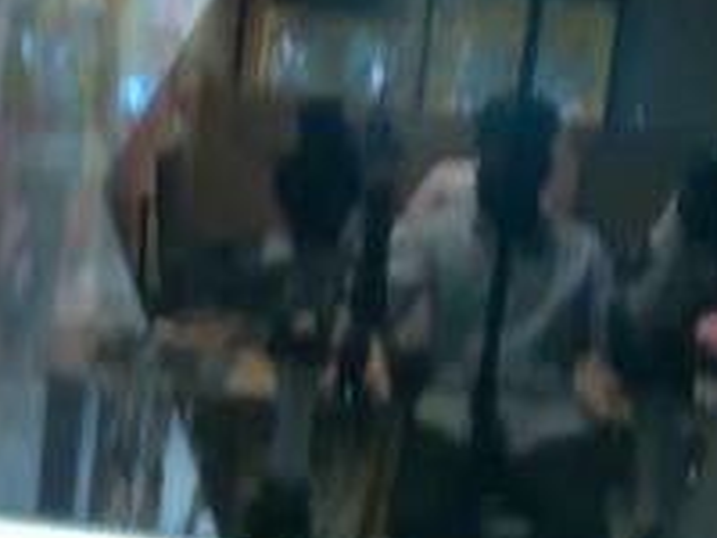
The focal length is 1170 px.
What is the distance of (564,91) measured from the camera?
25.35 inches

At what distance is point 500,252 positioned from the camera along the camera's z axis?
2.160 ft

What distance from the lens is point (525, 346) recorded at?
2.194ft

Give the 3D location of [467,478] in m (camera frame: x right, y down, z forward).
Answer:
(0.061, 0.119, 0.682)

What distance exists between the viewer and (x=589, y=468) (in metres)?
0.69

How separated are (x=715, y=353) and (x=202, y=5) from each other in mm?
346

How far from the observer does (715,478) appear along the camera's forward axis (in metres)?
0.69

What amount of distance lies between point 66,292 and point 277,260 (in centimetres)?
12.1

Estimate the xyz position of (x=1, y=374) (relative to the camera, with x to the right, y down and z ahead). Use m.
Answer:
(-0.205, 0.060, 0.655)

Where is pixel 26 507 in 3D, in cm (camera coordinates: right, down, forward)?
(-19.4, 13.8, 67.2)

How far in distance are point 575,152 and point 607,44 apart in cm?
6.1

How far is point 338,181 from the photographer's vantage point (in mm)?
645

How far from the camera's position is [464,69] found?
0.64m

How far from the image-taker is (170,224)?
64.4 centimetres

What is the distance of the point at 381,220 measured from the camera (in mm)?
651
